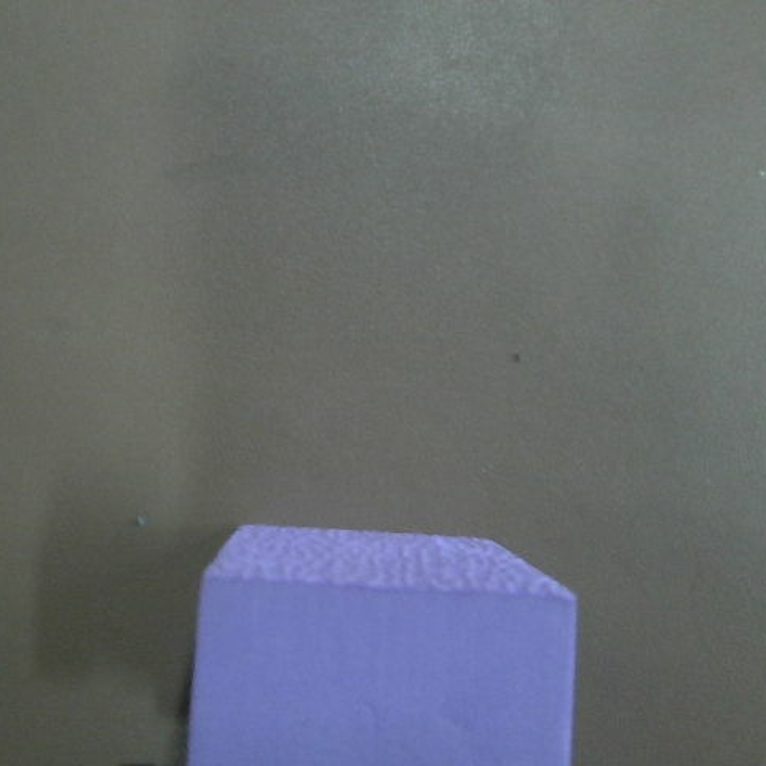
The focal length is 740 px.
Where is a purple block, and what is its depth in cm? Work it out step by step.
Location: (355, 647)
Endpoints: (198, 646), (573, 646)
Size in pixels = 573 - 198 = 375 px
Real size ~ 6.1 cm
Depth = focal length * real size / size in pixels = 740 * 6.1 / 375 = 12.0 cm
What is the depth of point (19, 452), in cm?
18.2
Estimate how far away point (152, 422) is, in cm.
18.3
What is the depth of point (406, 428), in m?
0.183
